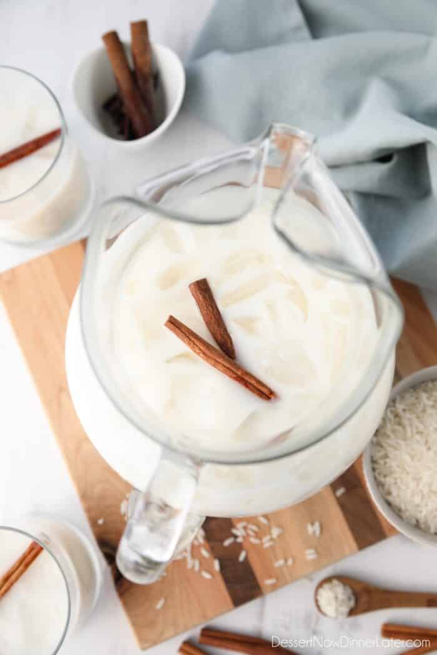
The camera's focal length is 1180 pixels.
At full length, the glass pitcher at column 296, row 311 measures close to 22.8 cm.
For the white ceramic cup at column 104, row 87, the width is 7.6 cm.
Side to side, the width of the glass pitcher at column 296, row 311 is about 15.2 cm.
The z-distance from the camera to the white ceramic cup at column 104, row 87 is 81.5 cm.
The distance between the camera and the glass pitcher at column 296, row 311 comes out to 58.2 cm.
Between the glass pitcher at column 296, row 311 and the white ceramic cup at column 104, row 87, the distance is 30.5 cm.
